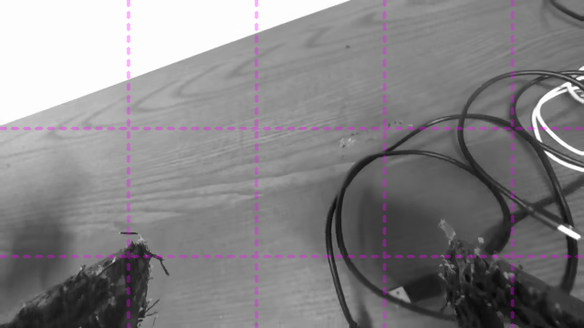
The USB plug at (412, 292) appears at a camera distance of 23 cm.
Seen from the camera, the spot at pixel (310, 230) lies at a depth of 29 cm.
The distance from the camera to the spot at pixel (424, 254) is 25 cm.
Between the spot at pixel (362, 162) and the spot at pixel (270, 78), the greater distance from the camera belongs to the spot at pixel (270, 78).
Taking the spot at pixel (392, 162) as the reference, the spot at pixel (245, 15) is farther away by 19 cm.
